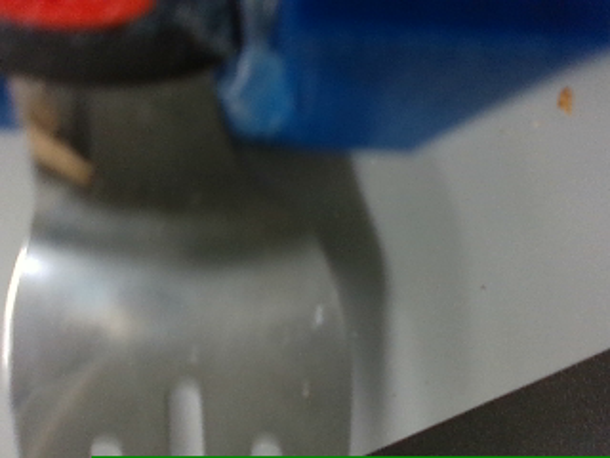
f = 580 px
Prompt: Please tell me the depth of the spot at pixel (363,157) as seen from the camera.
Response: ~8.0 cm

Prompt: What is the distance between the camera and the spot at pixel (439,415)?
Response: ~10.4 cm

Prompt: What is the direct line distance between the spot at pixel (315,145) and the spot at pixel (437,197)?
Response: ~1.9 cm

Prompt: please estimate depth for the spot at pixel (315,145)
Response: ~7.9 cm

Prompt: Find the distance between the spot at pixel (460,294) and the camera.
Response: ~9.1 cm

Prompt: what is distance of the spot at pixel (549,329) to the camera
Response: ~9.4 cm

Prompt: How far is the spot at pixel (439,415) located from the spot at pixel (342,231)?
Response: ~4.1 cm

